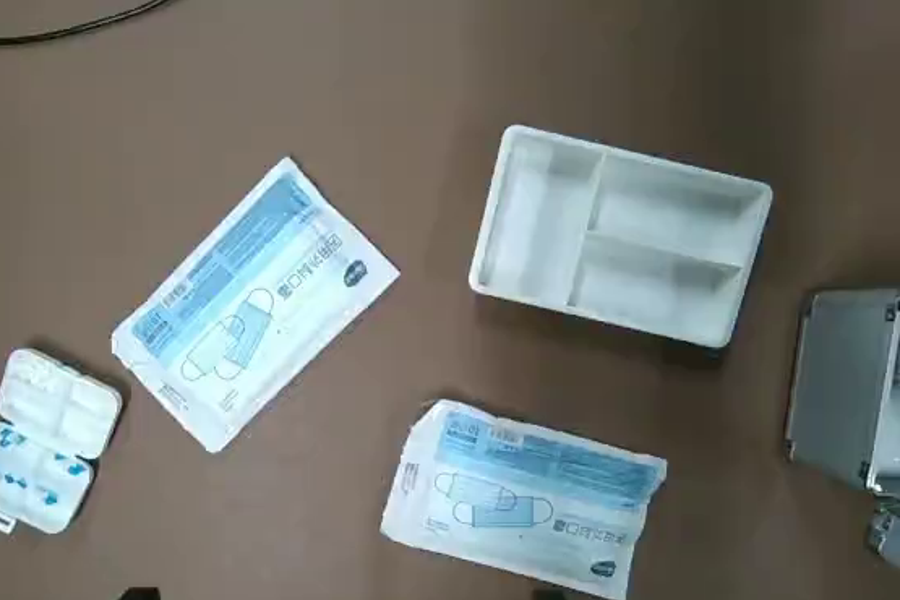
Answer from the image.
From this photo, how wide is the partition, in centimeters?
about 14.3 cm
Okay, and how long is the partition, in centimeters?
about 23.7 cm
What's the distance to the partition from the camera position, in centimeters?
about 57.0 cm
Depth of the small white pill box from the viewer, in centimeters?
about 59.8 cm
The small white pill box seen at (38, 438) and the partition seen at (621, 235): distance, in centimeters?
about 57.9 cm
